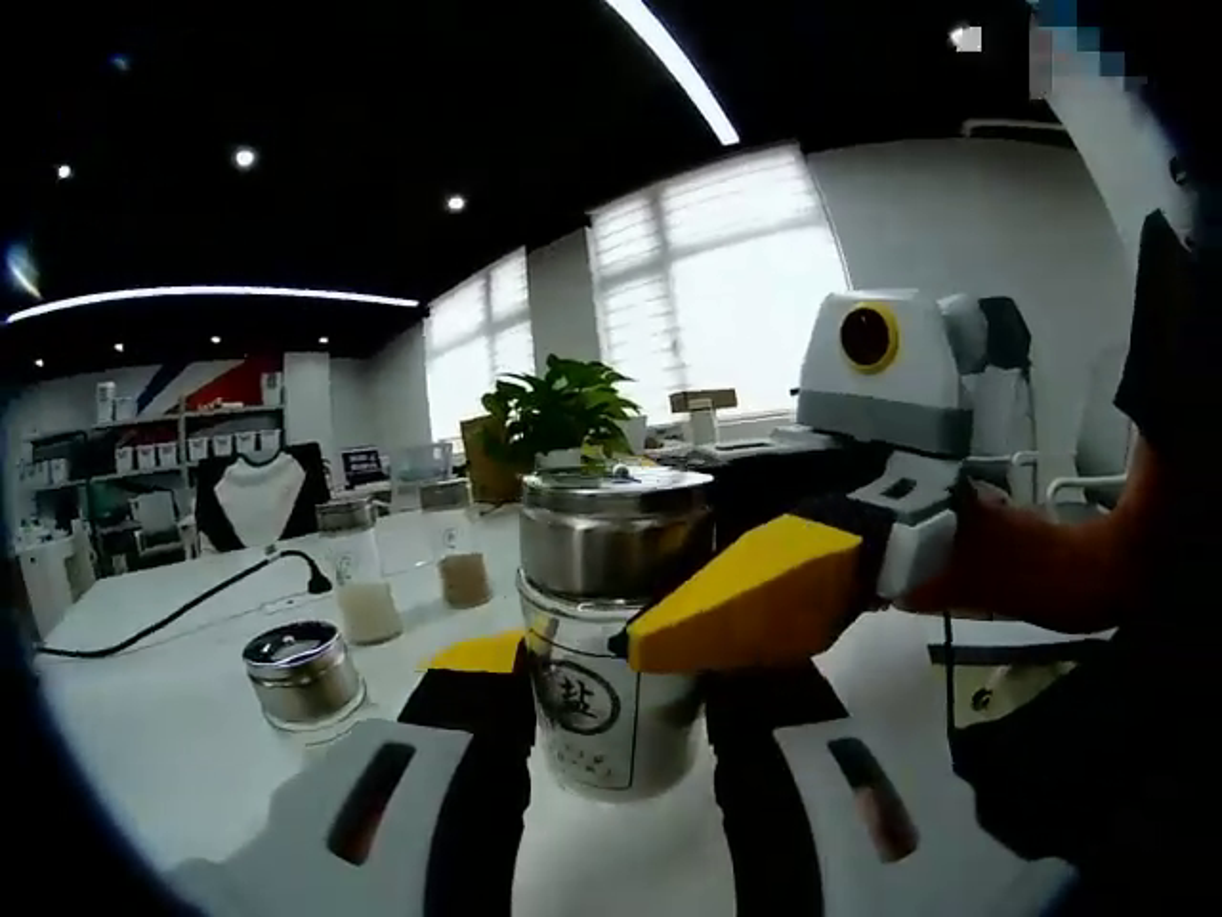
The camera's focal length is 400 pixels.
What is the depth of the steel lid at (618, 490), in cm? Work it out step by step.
Real size ~ 3.6 cm
Edge pixels: (524, 490), (707, 490)
Size in the image = 707 - 524 = 183 px
Distance from the camera = focal length * real size / size in the image = 400 * 3.6 / 183 = 7.9 cm
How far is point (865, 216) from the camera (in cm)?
170.5
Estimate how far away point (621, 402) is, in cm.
94.1
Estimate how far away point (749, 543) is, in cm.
7.2
